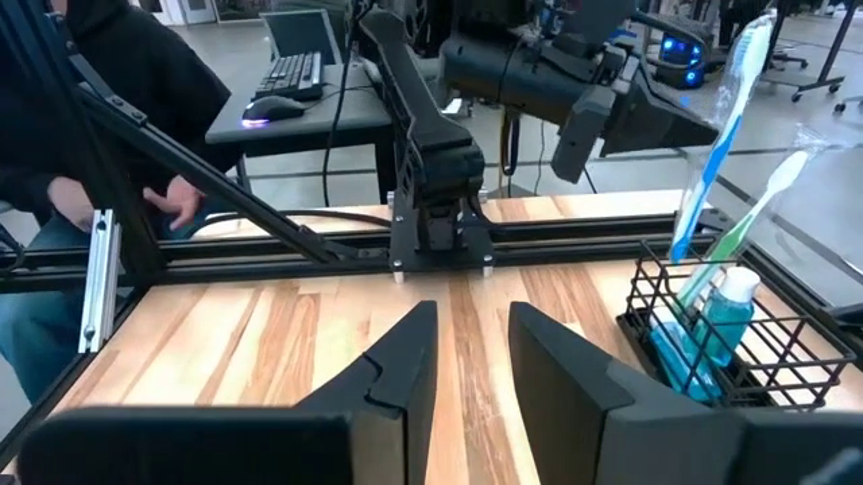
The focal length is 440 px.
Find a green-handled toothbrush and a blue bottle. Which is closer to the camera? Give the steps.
Green-handled toothbrush: pixel (789, 169), depth ≈ 31.5 cm
Blue bottle: pixel (730, 309), depth ≈ 34.7 cm
Depths: 31.5 < 34.7
Answer: green-handled toothbrush
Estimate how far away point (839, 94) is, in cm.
376.6
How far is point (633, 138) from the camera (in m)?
0.32
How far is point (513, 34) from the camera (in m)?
0.32
